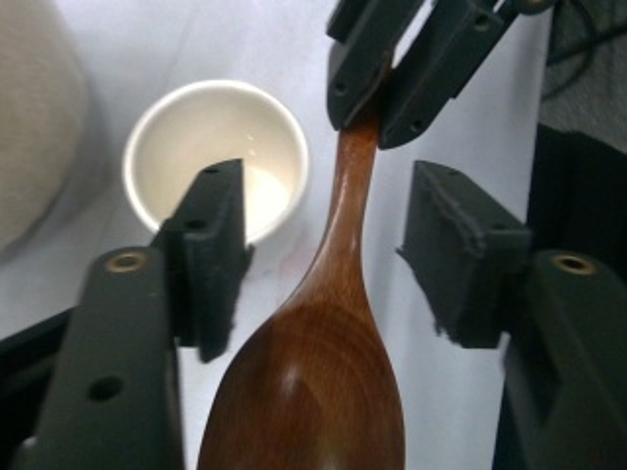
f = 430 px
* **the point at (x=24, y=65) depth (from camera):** 5.7 in.
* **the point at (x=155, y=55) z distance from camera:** 9.1 in.
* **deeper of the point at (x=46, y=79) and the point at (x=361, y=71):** The point at (x=46, y=79).
